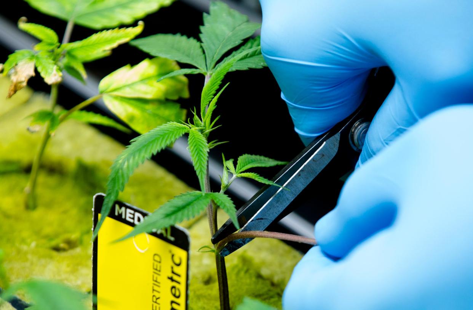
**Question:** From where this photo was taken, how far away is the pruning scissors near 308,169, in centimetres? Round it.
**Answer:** about 25 cm

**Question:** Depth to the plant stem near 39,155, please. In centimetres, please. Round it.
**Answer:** about 32 cm

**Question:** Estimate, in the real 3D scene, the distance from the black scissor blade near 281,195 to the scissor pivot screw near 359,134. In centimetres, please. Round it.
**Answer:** about 3 cm

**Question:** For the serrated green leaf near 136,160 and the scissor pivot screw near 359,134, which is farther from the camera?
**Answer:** the scissor pivot screw

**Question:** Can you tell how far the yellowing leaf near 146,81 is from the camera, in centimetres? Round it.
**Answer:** about 29 cm

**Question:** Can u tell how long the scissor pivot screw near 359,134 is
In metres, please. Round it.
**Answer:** about 0.01 m

